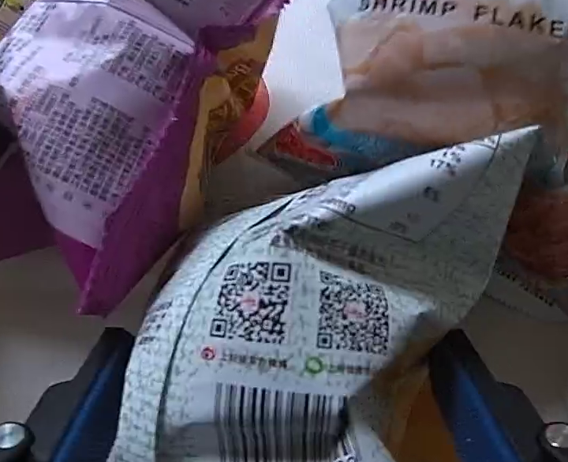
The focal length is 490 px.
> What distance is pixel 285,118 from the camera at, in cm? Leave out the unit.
17.0
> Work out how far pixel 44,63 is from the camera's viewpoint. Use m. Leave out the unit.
0.103
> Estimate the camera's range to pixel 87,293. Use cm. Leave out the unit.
9.6
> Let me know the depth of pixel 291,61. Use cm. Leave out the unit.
17.7
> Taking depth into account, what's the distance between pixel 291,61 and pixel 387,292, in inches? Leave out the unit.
4.6
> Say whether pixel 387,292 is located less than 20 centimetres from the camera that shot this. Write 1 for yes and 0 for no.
1
